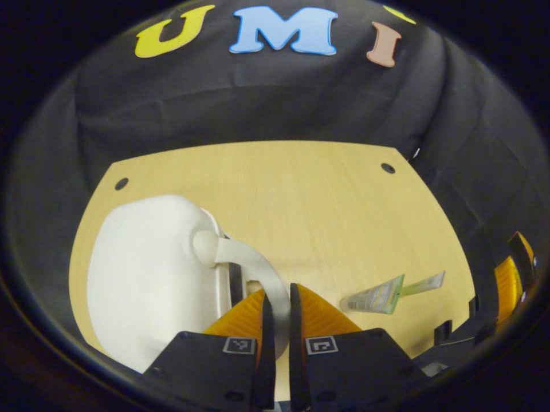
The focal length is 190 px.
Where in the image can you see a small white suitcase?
[145, 281]

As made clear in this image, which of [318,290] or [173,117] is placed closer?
[318,290]

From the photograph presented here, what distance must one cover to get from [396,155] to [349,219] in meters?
0.504

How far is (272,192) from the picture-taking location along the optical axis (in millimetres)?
479

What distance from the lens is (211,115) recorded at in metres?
0.631

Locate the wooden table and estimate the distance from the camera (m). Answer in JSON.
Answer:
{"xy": [317, 200], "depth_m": 0.468}

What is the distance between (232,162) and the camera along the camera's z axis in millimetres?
551

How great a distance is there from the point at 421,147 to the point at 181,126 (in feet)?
3.772

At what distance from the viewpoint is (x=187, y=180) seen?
1.614 ft

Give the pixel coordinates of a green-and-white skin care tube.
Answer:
(378, 296)

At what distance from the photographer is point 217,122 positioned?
0.662 meters

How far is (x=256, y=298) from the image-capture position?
0.118 meters

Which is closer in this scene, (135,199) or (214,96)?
(135,199)

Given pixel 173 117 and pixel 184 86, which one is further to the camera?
pixel 173 117

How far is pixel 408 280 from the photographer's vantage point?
0.320 meters

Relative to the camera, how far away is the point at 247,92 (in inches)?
22.07

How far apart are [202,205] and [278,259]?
0.800 feet

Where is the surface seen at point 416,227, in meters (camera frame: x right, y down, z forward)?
(0.417, 0.071, 0.416)

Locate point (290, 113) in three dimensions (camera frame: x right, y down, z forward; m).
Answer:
(0.057, -0.427, 0.643)

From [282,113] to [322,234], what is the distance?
1.838 ft
